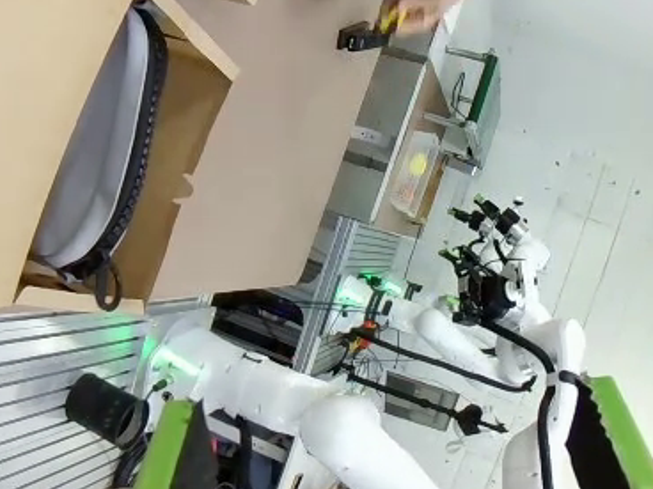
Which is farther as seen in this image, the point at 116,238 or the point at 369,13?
the point at 369,13

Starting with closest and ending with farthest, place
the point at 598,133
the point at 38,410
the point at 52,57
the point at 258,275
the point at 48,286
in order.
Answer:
the point at 52,57, the point at 48,286, the point at 38,410, the point at 258,275, the point at 598,133

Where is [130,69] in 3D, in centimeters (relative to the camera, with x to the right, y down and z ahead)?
(-14.2, -12.5, 43.9)

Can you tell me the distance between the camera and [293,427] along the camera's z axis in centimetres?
103.7

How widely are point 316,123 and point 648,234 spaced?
121.48 inches

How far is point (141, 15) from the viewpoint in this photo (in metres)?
0.44

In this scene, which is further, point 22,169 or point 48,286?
point 48,286

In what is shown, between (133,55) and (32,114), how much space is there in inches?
4.52

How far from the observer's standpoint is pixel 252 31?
0.74m

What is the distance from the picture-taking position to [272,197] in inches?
38.45

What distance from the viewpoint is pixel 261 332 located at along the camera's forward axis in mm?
2732

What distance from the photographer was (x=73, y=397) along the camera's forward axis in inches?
34.81

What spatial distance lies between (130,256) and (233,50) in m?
0.28

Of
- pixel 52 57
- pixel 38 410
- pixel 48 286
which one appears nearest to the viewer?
pixel 52 57

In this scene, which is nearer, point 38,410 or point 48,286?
point 48,286

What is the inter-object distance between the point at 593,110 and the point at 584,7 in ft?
2.23

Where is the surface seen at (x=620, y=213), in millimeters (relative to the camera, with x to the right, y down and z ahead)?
(1723, -183, 3518)

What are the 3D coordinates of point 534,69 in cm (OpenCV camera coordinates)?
(126.5, -107.0, 369.3)

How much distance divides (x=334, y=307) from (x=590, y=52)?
8.377ft

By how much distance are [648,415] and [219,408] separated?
124.83 inches

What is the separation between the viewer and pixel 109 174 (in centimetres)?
45.5

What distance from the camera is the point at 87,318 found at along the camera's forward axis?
0.87 m

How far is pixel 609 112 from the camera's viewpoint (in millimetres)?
3558
